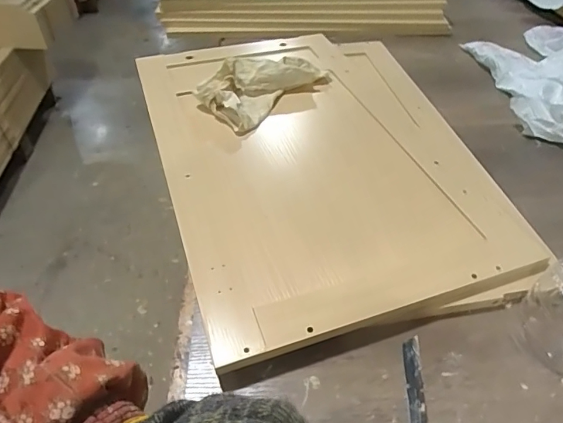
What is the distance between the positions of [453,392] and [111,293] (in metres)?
1.312

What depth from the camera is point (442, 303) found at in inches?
17.67

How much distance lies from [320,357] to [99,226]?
1.589 meters

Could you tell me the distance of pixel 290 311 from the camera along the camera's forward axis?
43.3cm

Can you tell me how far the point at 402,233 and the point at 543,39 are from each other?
2.018 ft

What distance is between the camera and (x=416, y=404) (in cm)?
39.4

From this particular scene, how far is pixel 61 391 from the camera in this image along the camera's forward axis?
0.914 feet

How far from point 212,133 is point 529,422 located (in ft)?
1.658

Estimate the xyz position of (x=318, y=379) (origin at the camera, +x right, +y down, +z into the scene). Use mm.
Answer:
(35, 159, 411)

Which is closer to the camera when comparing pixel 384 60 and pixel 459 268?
pixel 459 268

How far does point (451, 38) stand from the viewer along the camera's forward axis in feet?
3.025

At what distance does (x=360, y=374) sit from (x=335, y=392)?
3.0cm

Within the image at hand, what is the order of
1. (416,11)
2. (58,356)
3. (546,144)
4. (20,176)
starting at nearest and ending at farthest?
(58,356) → (546,144) → (416,11) → (20,176)

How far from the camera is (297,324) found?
0.419 metres

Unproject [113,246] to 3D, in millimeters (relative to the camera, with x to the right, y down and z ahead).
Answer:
(-636, 132, 1643)

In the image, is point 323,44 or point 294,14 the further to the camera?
point 294,14

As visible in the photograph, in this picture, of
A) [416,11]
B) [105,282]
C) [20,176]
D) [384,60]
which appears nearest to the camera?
[384,60]

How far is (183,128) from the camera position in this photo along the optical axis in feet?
2.094

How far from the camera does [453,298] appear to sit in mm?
452

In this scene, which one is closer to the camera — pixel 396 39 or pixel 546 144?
pixel 546 144

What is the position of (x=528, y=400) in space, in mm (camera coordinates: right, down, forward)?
(229, 175, 398)

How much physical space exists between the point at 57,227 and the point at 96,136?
0.673 meters

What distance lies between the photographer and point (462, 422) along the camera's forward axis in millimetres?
385
